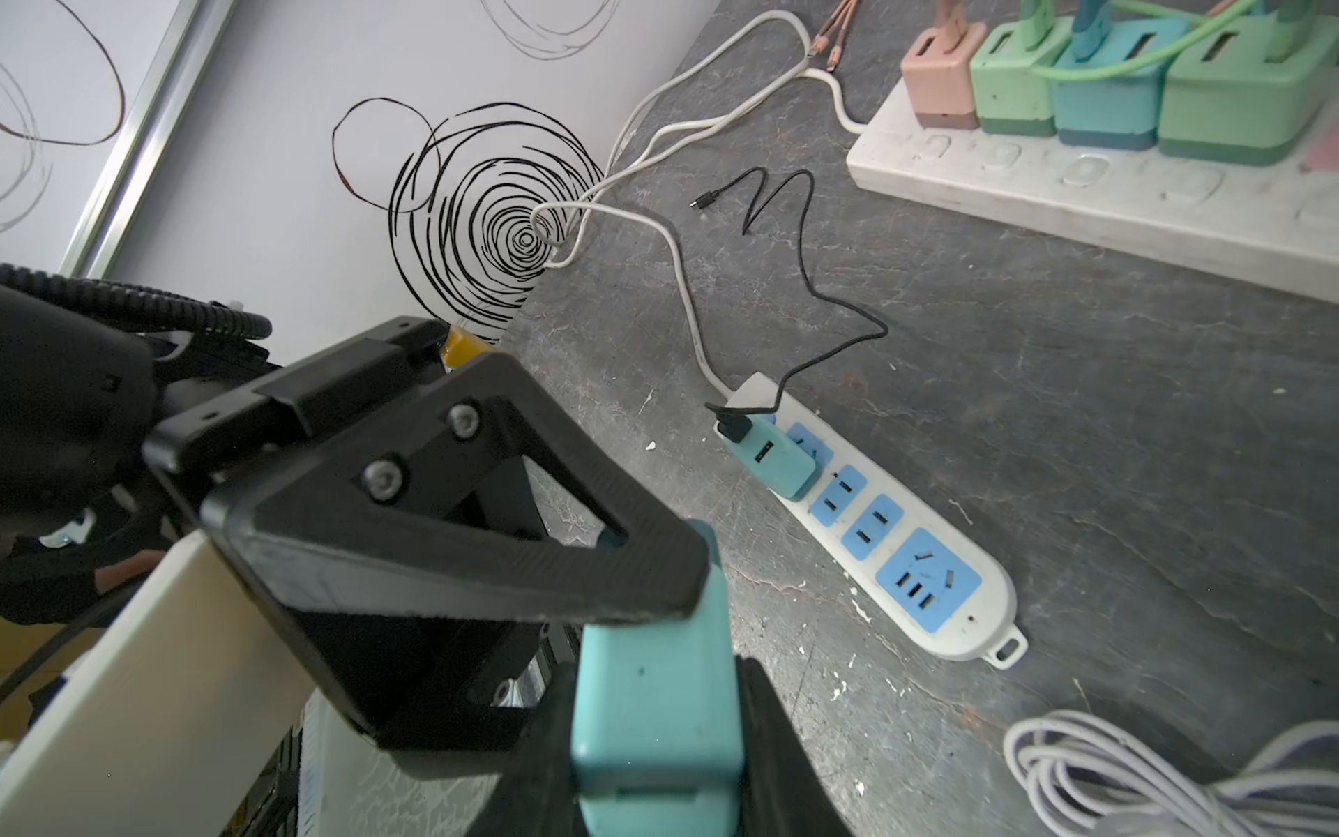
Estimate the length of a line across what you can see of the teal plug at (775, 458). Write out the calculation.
Physical span: about 6.4 cm
Edge pixels: (725, 412), (807, 489)
Span in pixels = sqrt((807 - 725)^2 + (489 - 412)^2) = 112 px
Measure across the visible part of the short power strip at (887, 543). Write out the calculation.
Physical span: about 5.1 cm
Edge pixels: (857, 582), (922, 501)
Span in pixels = sqrt((922 - 857)^2 + (582 - 501)^2) = 104 px
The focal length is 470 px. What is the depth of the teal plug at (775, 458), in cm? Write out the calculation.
Distance = focal length * physical span / span in pixels = 470 * 6.4 / 112 = 26.9 cm
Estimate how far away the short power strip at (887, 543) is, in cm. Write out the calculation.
Distance = focal length * physical span / span in pixels = 470 * 5.1 / 104 = 23.0 cm
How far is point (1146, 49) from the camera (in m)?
0.196
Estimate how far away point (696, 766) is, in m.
0.067
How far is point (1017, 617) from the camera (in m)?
0.219
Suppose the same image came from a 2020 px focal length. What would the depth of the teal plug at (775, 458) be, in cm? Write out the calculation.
Distance = focal length * physical span / span in pixels = 2020 * 6.4 / 112 = 115.4 cm
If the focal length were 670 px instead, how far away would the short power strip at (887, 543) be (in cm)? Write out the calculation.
Distance = focal length * physical span / span in pixels = 670 * 5.1 / 104 = 32.9 cm
